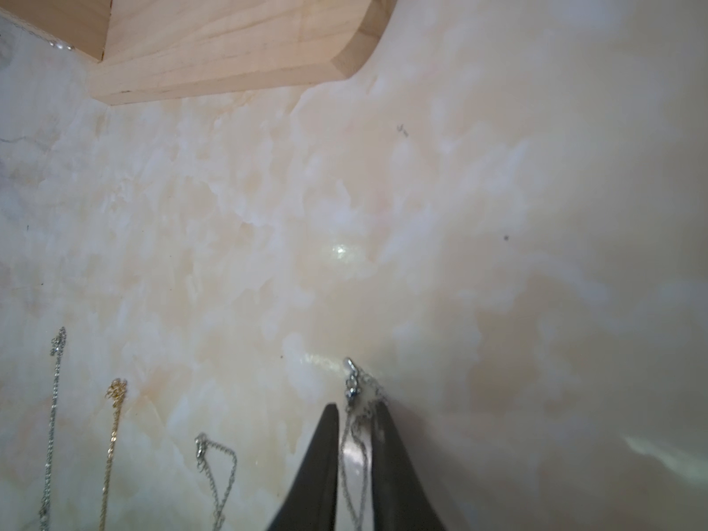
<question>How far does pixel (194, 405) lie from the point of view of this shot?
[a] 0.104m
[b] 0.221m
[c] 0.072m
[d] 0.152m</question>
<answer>[d]</answer>
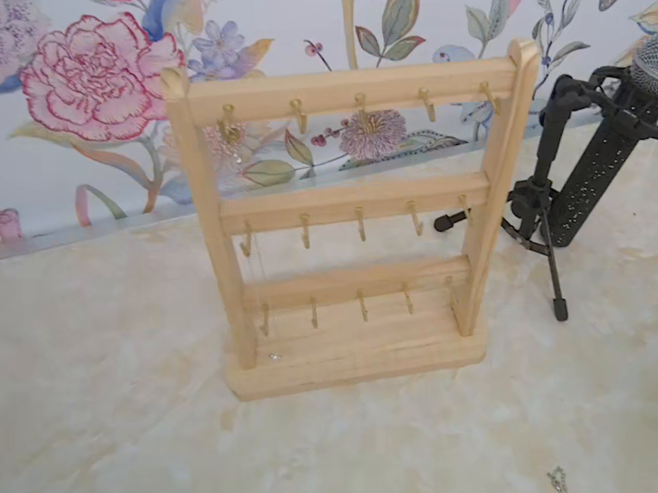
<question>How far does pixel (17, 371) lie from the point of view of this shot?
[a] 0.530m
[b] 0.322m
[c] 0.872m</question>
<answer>[a]</answer>
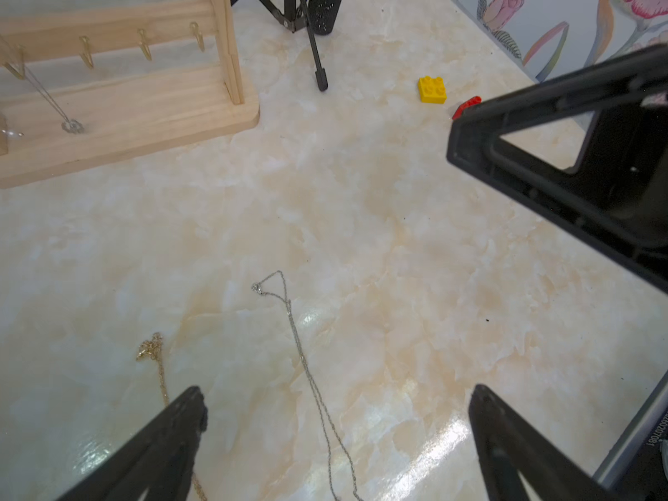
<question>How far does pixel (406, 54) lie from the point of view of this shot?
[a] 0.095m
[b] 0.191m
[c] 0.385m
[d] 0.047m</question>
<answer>[c]</answer>
